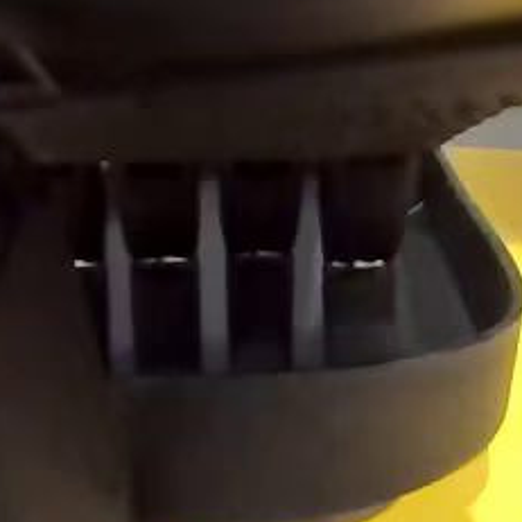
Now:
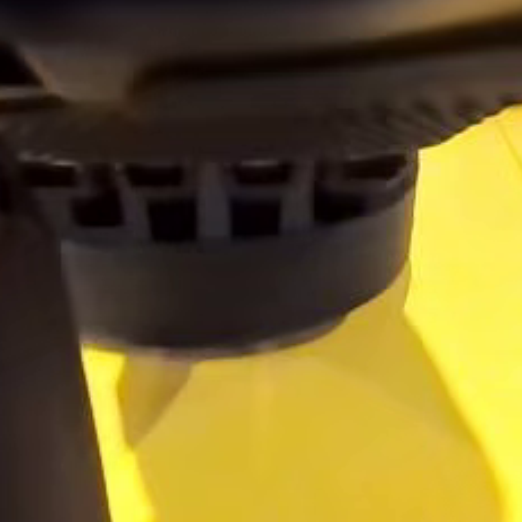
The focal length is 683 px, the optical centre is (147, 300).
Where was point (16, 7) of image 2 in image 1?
on the gripper
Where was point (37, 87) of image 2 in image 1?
on the gripper
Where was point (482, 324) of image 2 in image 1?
out of view
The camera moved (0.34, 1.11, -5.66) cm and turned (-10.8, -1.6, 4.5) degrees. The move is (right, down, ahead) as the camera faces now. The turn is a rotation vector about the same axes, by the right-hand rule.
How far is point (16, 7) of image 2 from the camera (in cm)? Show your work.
Match in image 1: it moves with the camera, so can't triangulate
Depth by eye ≈ 4.9 cm
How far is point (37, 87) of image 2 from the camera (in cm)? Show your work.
Match in image 1: it moves with the camera, so can't triangulate
Depth by eye ≈ 5.6 cm
